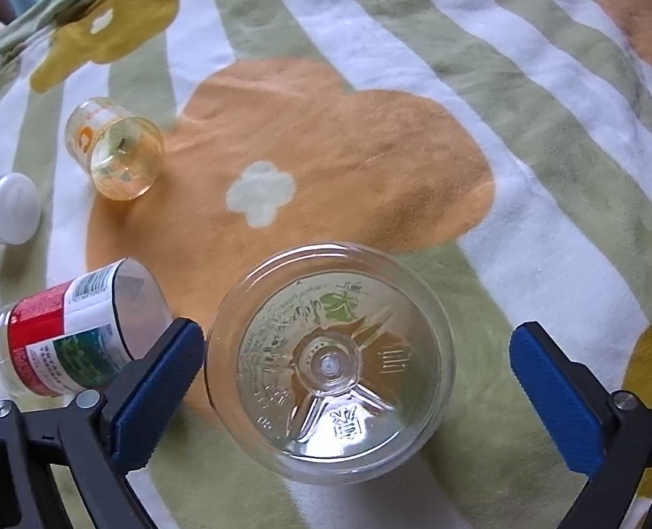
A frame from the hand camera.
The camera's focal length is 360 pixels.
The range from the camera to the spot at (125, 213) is 0.24 m.
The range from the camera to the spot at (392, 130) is 0.22 m.
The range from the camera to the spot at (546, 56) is 0.25 m.
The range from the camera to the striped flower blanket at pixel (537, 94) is 0.23 m.
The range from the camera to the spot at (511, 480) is 0.14 m.
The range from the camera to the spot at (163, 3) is 0.34 m.
